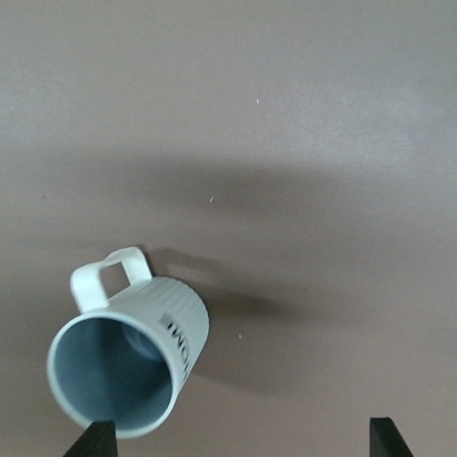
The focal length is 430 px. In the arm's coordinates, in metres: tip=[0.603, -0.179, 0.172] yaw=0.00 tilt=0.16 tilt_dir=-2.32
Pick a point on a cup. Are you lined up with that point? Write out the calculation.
Cup: at (122, 358)
Going straight down, the gripper lands at: (281, 293)
Gap right in the picture ≈ -0.120 m
Gap up in the picture ≈ -0.046 m
Picture right, in the arm's axes = (cos(yaw), sin(yaw)) = (cos(0.00), sin(0.00)) = (1.000, 0.000)
Picture up, in the arm's axes = (-sin(yaw), cos(yaw)) = (0.000, 1.000)
Move = gap right * picture right + gap up * picture up = -0.120 * (1.000, 0.000) + (-0.046) * (0.000, 1.000) = (-0.120, -0.046) m
Goal = tip + move = (0.603, -0.179) + (-0.120, -0.046) = (0.483, -0.225) m
Distance to move = sqrt((-0.120)^2 + (-0.046)^2) = 0.129 m
Lined up (within 0.02 m)? 0.129 >= 0.02, so no
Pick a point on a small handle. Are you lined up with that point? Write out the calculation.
Small handle: at (90, 297)
Going straight down, the gripper lands at: (281, 293)
Gap right in the picture ≈ -0.114 m
Gap up in the picture ≈ 0.018 m
Picture right, in the arm's axes = (cos(yaw), sin(yaw)) = (cos(0.00), sin(0.00)) = (1.000, 0.000)
Picture up, in the arm's axes = (-sin(yaw), cos(yaw)) = (0.000, 1.000)
Move = gap right * picture right + gap up * picture up = -0.114 * (1.000, 0.000) + 0.018 * (0.000, 1.000) = (-0.114, 0.018) m
Goal = tip + move = (0.603, -0.179) + (-0.114, 0.018) = (0.489, -0.161) m
Distance to move = sqrt((-0.114)^2 + 0.018^2) = 0.115 m
Lined up (within 0.02 m)? 0.115 >= 0.02, so no
